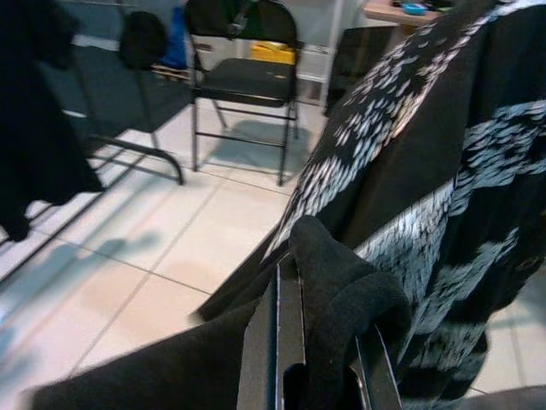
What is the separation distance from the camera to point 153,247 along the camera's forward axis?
1.23m

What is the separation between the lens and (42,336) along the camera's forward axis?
94.9 cm

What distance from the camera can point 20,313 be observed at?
1.00 metres

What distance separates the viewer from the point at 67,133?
2.811ft

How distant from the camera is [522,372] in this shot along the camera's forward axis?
38.29 inches

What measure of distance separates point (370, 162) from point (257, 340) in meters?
0.15

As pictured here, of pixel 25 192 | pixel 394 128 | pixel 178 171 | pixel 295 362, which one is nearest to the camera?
pixel 295 362

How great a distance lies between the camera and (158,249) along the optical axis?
1221mm

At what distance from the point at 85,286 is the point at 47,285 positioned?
12.0cm

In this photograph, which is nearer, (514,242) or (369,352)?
(369,352)

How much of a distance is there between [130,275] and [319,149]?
41.70 inches

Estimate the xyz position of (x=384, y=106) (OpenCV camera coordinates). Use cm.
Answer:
(6.5, -5.8, 20.5)

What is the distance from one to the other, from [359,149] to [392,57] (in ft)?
0.23

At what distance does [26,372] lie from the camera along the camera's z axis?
0.88 metres

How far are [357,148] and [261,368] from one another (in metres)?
0.16

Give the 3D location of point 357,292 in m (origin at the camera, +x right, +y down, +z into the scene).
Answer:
(0.018, 0.019, 0.074)

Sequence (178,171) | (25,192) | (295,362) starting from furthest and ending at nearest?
(178,171) → (25,192) → (295,362)

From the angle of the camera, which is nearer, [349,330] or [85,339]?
[349,330]

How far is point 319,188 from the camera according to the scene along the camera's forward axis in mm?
210

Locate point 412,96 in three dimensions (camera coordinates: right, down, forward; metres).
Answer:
(0.078, -0.061, 0.194)

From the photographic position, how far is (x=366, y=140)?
20.3 cm

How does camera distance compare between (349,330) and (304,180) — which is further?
(304,180)

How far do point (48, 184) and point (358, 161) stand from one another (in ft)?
3.00
